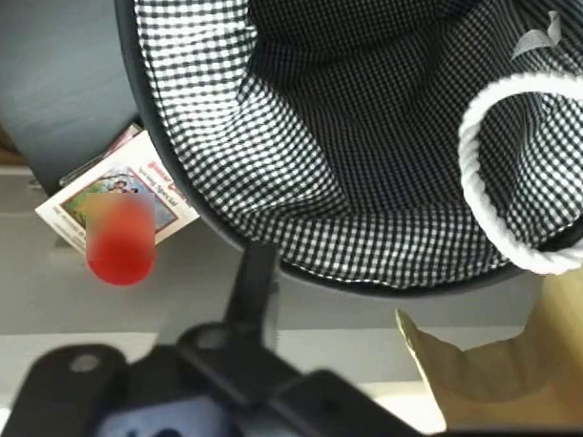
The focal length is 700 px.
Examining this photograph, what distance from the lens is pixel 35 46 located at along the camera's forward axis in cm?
85.8

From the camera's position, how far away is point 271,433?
92mm

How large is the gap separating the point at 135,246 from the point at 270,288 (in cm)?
73.7

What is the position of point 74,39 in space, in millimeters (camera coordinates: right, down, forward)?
(-260, -216, 855)

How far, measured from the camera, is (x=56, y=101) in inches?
35.09

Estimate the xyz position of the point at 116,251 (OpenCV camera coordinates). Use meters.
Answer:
(-0.204, 0.038, 0.839)

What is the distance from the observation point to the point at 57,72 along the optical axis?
87.4cm

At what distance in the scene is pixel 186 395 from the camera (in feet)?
0.372

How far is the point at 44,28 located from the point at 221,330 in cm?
82.0

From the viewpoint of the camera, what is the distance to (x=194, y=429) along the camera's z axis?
0.117 meters

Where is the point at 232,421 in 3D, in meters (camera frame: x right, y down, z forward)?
(-0.009, 0.030, 0.104)

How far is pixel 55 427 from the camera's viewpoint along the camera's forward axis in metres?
0.096

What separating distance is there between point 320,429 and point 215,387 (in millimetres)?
23

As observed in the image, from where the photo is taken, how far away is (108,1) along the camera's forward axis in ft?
2.739

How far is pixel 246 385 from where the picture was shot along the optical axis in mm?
103
